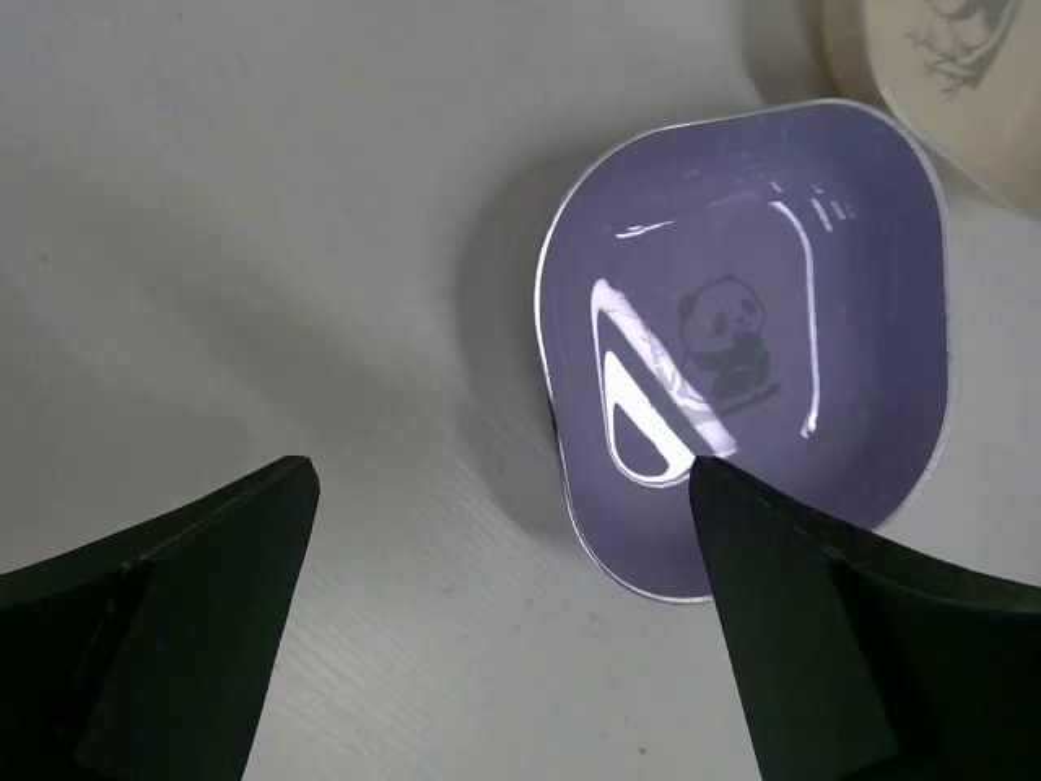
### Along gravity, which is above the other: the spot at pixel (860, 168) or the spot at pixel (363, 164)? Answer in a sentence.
The spot at pixel (860, 168) is higher.

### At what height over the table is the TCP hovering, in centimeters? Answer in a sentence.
The tips are 5.5 cm up.

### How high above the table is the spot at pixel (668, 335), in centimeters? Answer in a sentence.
It's 0.0 cm up.

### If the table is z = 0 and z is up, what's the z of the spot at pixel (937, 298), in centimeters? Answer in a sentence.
Its height is 3.1 cm.

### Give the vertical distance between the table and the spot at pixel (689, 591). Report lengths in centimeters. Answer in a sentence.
Its height is 3.1 cm.

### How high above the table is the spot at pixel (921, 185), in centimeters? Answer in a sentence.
It's 3.1 cm up.

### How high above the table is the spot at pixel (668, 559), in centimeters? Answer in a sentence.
Its height is 1.9 cm.

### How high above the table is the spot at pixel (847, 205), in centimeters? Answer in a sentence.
Its height is 1.5 cm.

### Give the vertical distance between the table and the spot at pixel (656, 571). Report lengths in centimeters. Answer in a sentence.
It's 2.3 cm up.

